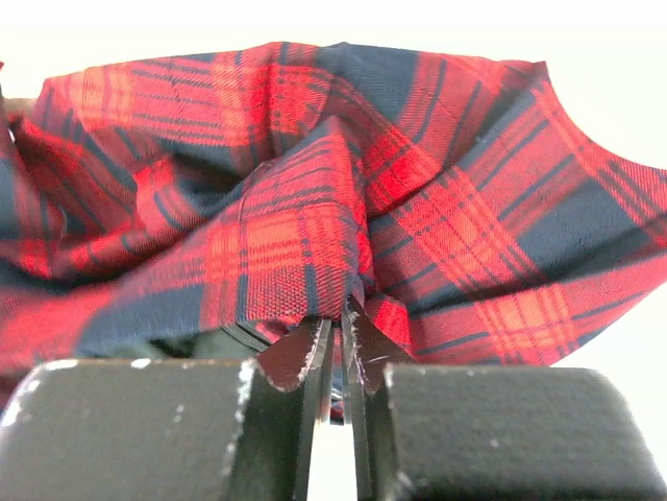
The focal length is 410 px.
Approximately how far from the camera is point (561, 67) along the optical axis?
0.651 ft

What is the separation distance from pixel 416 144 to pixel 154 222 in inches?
5.43

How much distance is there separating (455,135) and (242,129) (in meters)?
0.10

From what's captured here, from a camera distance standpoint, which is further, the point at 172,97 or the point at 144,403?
the point at 172,97

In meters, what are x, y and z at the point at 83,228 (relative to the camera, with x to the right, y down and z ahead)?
(-0.140, -0.007, 0.237)

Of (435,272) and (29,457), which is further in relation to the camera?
(435,272)

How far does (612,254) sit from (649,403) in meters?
0.10

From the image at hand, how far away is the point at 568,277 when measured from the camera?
7.85 inches

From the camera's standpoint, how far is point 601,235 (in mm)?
193

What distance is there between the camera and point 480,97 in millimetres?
191

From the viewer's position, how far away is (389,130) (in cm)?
19.7

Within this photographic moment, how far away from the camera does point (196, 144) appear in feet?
0.66

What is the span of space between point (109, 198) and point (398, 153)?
16.1 cm

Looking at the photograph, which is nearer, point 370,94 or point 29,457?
point 29,457

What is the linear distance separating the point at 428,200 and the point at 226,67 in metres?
0.12

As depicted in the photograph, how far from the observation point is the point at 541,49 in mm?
200

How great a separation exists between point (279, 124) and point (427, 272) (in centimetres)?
10.5

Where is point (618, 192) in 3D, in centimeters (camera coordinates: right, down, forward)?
(13.9, -2.3, 18.6)

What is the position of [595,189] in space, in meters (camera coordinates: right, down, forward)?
(0.129, -0.024, 0.189)

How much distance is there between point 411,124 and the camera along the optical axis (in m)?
0.20

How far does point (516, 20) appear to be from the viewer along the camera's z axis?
20.1 centimetres
